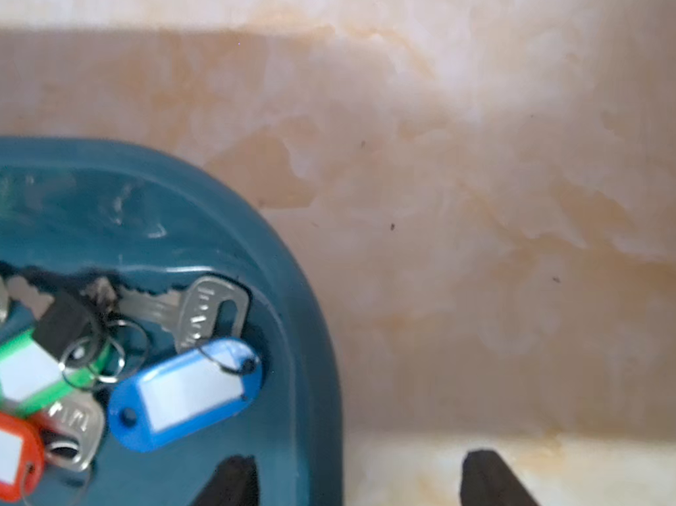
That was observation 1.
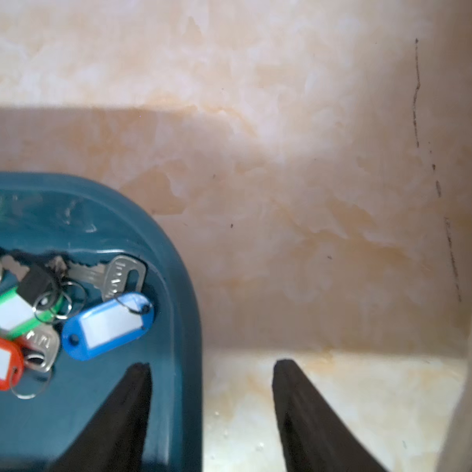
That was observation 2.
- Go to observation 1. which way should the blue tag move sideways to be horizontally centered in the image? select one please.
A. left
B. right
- B
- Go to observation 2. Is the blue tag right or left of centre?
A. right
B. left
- B
